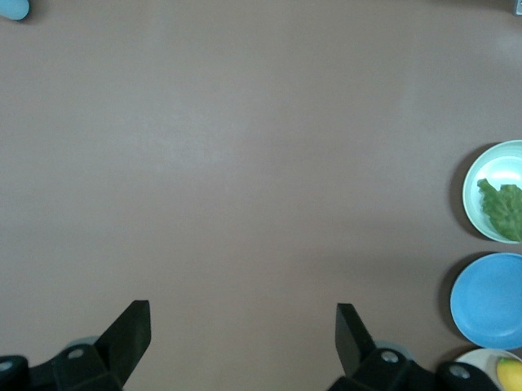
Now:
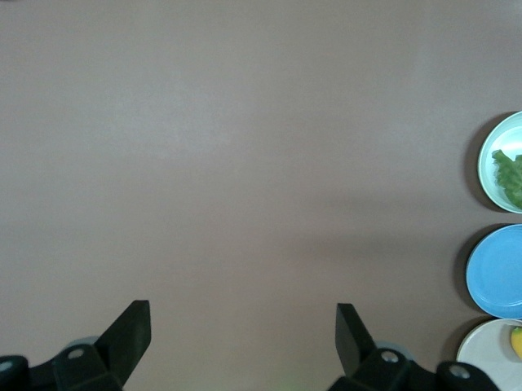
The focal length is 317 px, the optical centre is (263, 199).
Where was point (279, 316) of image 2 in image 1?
[263, 333]
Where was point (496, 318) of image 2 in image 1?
[480, 347]
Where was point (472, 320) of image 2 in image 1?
[456, 349]
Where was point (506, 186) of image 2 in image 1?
[491, 215]
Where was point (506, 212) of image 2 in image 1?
[491, 240]
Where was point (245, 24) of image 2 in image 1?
[242, 50]
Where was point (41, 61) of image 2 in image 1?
[52, 78]
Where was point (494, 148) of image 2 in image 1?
[479, 177]
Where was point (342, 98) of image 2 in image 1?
[332, 122]
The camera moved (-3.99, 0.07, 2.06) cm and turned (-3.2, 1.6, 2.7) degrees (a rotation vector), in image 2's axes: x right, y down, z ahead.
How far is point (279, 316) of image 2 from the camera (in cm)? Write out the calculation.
In image 1: (263, 333)
Lens distortion: small
With the camera's turn undone = (263, 333) rotated by (3.2, -1.6, -2.7) degrees = (260, 313)
Disparity in x = 260 − 279 = -19 px
Pixels from centre = 260 − 263 = -3 px
Depth = (focal length × move right − pixels from centre × move ahead) ÷ disparity = (317 × (-3.99) − (-3) × 2.06) ÷ (-19) = (-1264.83 − (-6.18)) ÷ (-19) = -1258.65 ÷ (-19) = 66.2 cm
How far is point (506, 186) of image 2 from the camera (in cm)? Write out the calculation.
In image 1: (491, 215)
Lens distortion: small
With the camera's turn undone = (491, 215) rotated by (3.2, -1.6, -2.7) degrees = (478, 187)
Disparity in x = 478 − 506 = -28 px
Pixels from centre = 478 − 263 = 215 px
Depth = (focal length × move right − pixels from centre × move ahead) ÷ disparity = (317 × (-3.99) − 215 × 2.06) ÷ (-28) = (-1264.83 − 442.9) ÷ (-28) = -1707.73 ÷ (-28) = 61.0 cm
